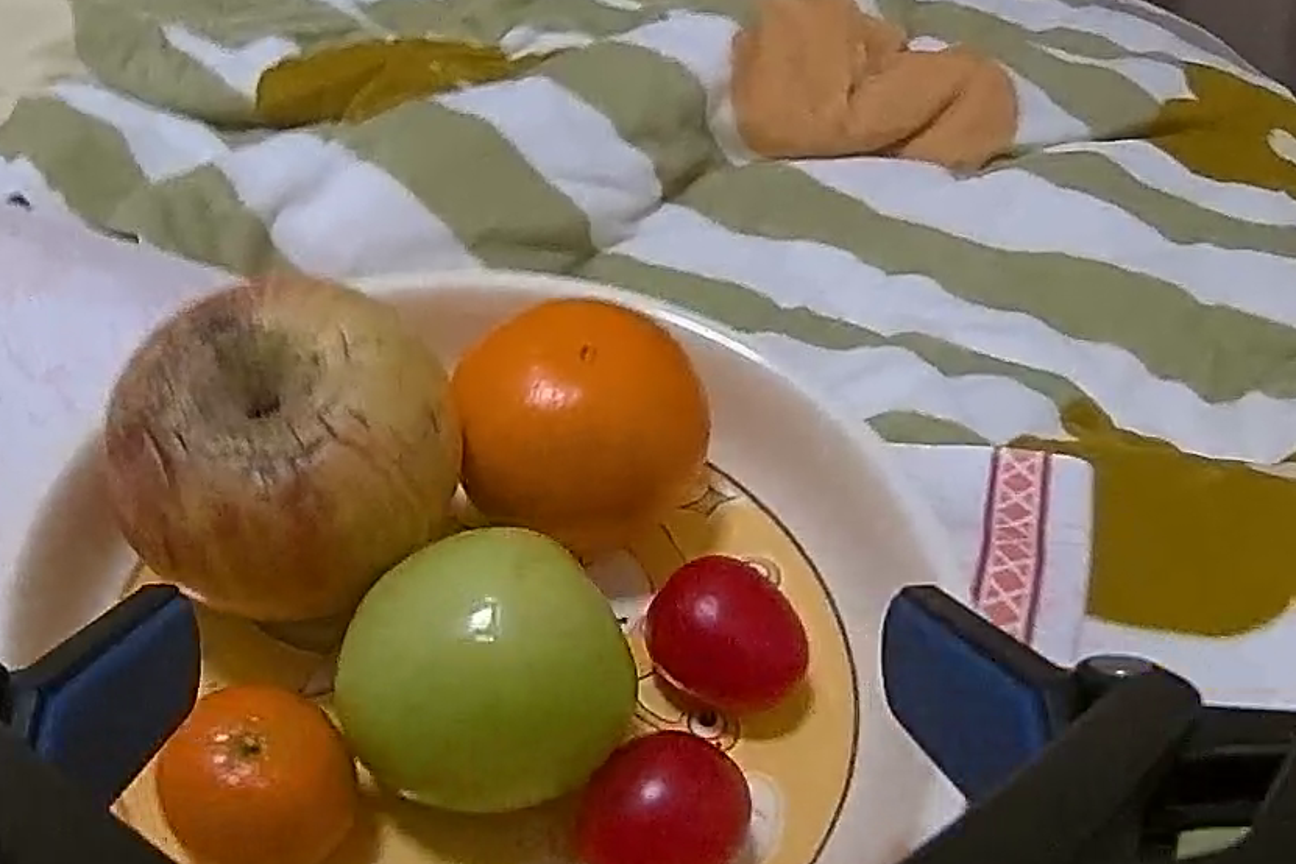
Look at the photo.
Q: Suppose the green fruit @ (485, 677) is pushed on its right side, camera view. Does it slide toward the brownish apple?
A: Yes
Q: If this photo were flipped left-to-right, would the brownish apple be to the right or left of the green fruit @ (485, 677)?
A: Right
